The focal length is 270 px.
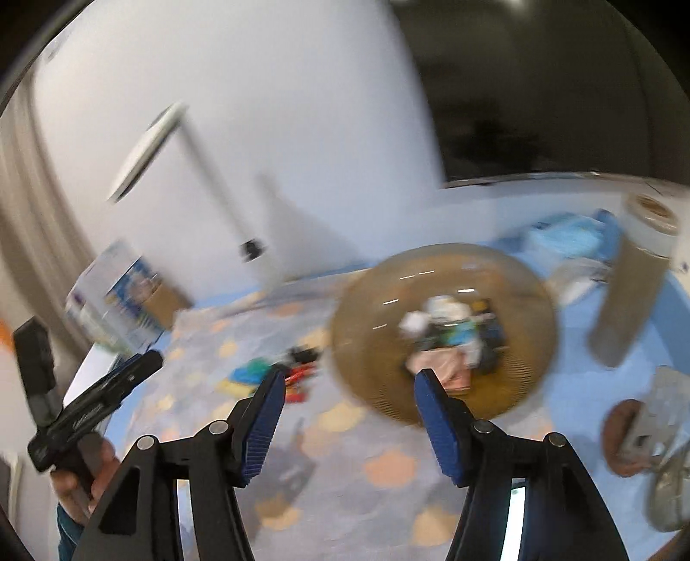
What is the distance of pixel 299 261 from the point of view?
55.3cm

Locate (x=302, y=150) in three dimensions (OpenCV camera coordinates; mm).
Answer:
(-77, -262, 395)

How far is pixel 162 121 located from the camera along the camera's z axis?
7.56 inches

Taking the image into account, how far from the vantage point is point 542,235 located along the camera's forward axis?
1.150 feet

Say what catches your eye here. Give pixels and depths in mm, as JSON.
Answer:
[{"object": "brown plate", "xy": [367, 311], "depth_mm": 372}]

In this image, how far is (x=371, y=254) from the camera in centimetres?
52.2

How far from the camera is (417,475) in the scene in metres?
0.23

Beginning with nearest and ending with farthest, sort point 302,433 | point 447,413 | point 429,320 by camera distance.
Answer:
point 447,413, point 302,433, point 429,320

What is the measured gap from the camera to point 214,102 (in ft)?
1.07

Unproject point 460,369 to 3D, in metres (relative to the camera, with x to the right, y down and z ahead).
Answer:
(0.125, 0.071, 0.272)

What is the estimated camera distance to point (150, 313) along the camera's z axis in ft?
1.97

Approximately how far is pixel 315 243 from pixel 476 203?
0.32 metres

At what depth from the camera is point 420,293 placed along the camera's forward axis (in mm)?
383

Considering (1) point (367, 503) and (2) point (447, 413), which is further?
(1) point (367, 503)

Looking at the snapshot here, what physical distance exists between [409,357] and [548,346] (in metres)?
0.18

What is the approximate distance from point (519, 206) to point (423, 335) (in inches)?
12.71

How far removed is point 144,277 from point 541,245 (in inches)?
35.77

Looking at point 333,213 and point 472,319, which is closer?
point 472,319
